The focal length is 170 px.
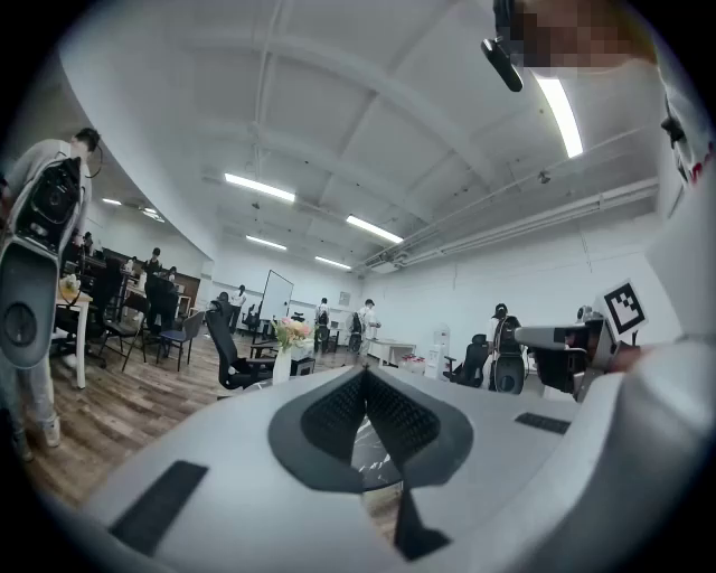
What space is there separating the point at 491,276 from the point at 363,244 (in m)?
3.658

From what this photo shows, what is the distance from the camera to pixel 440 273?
3779mm

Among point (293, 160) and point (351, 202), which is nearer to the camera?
point (293, 160)

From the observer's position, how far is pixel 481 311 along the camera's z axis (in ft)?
8.862

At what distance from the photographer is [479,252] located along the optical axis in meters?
3.004

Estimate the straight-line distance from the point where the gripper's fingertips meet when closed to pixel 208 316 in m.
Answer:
1.620

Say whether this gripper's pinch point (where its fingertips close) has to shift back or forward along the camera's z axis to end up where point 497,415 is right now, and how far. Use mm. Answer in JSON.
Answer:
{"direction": "back", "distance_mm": 66}

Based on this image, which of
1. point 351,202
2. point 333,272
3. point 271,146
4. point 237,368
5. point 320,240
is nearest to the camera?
point 237,368

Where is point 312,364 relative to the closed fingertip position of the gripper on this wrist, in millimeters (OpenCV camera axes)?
(-677, 1059, 2048)

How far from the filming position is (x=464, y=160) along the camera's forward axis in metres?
2.073

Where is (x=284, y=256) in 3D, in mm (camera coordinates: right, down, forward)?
(-2764, -995, 5755)

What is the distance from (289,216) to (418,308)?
419.4 cm

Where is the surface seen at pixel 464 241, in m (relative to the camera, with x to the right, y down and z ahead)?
(1.885, -0.783, 2.729)

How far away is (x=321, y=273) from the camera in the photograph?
6185mm

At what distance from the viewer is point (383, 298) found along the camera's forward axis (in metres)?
5.512

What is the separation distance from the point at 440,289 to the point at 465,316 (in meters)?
0.916

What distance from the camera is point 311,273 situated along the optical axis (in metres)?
6.036

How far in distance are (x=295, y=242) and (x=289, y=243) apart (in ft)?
0.796

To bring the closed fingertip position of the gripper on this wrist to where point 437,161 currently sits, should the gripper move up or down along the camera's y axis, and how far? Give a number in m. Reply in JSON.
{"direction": "up", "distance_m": 2.106}

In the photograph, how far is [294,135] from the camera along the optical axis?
210.8 centimetres

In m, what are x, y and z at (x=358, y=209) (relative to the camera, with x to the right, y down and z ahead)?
(-0.057, -1.758, 3.777)

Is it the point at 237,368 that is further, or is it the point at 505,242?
the point at 505,242

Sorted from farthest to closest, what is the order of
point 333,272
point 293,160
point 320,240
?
1. point 333,272
2. point 320,240
3. point 293,160

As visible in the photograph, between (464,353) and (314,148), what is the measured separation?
14.894ft

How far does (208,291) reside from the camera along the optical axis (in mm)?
4577

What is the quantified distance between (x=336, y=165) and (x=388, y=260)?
2836mm

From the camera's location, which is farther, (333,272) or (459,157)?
(333,272)
